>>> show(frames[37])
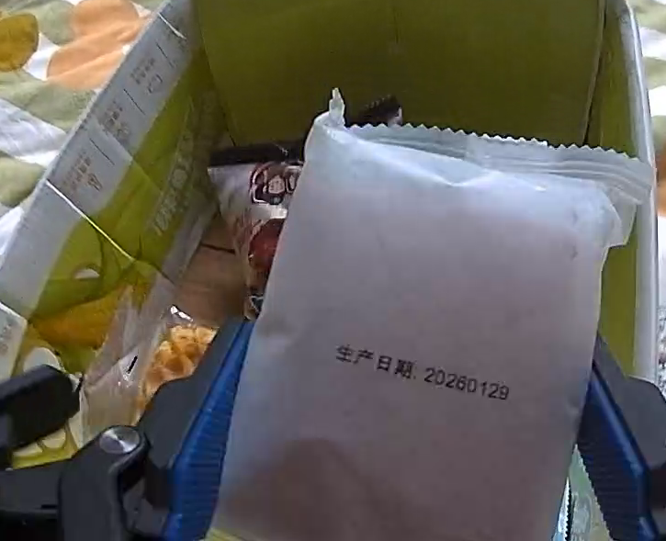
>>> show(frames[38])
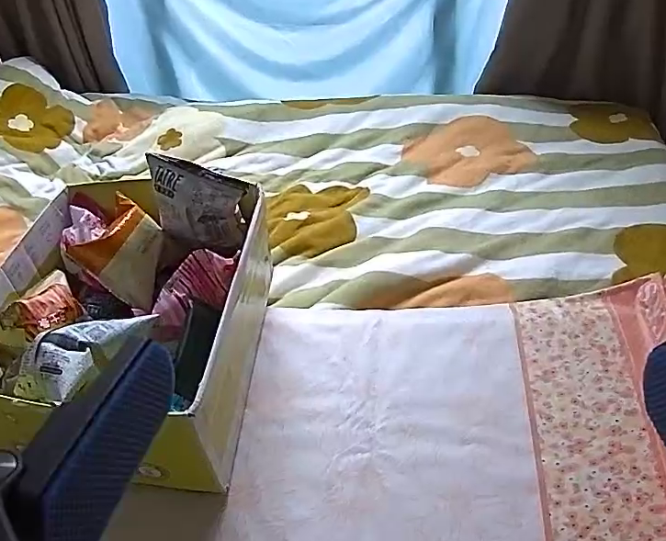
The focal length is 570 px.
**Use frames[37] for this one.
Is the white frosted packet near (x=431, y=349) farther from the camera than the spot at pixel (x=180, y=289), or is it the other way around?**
The spot at pixel (x=180, y=289), by depth.

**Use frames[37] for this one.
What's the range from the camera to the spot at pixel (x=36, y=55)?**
71.4 centimetres from the camera.

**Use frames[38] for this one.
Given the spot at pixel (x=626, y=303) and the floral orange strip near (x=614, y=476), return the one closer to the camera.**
The floral orange strip near (x=614, y=476), by the look of it.

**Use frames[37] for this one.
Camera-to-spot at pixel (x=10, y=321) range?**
Maybe 22.5 centimetres.

